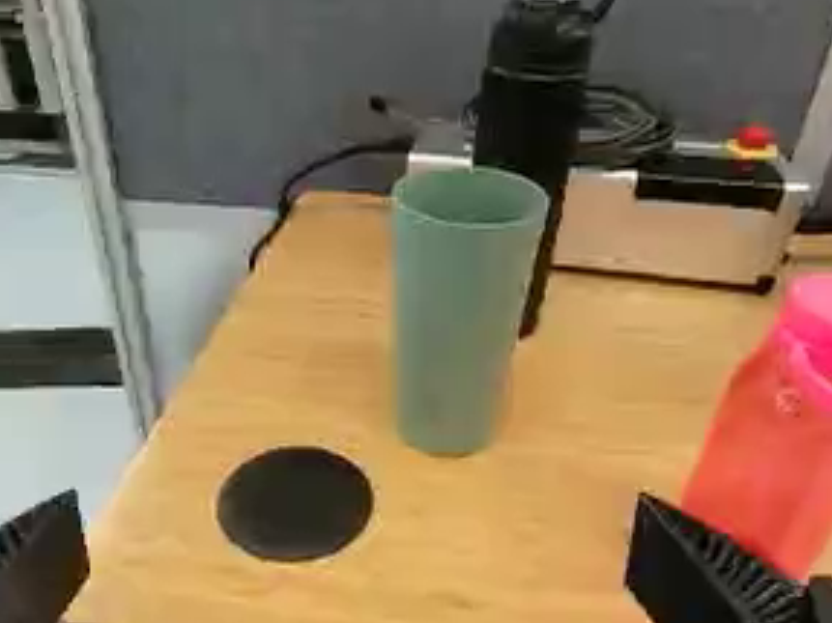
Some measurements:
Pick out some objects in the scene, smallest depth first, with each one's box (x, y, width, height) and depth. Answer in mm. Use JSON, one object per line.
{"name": "green cup", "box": [391, 168, 157, 287], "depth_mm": 359}
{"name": "black round coaster", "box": [217, 446, 157, 116], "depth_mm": 416}
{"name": "metal power supply box", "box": [406, 125, 403, 165], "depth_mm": 606}
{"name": "red emergency stop button", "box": [725, 125, 52, 34], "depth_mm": 645}

